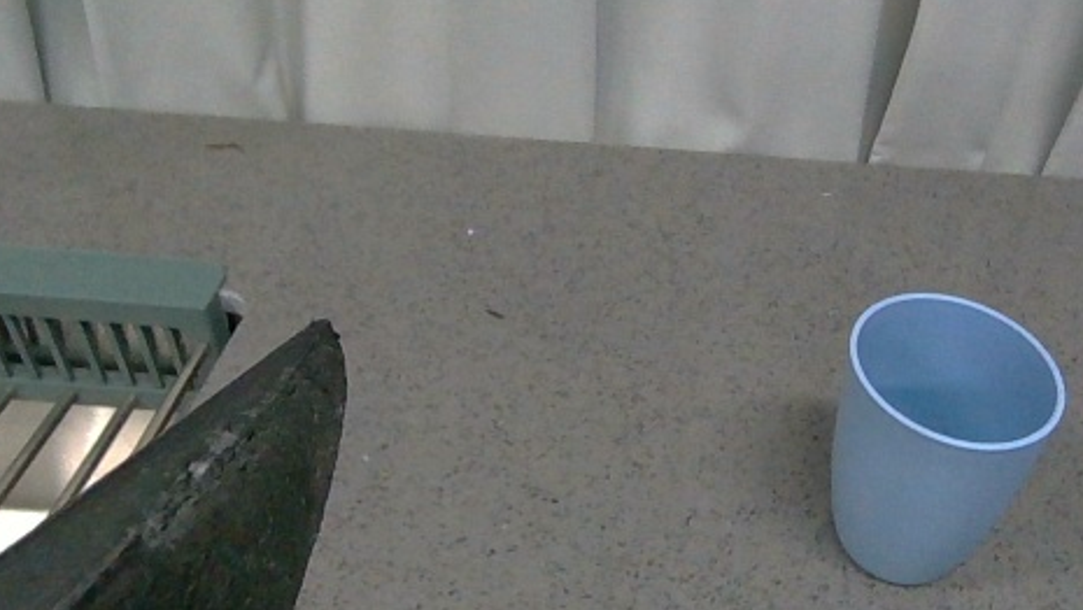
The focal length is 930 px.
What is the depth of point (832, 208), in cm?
62.0
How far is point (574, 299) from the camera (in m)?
0.524
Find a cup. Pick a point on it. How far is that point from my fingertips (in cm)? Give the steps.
Where the fingertips would meet: at (721, 382), depth ≈ 10.2 cm
Cup: at (953, 394), depth ≈ 39.3 cm
Forward = object depth - fingertip depth = 39.3 - 10.2 = 29.1 cm
Right of the fingertips ≈ 12.4 cm
Down from the fingertips ≈ 6.7 cm
Straight-line distance = √(forward² + right² + down²) = √(29.1² + 12.4² + 6.7²) = 32.3 cm
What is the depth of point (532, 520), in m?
0.400
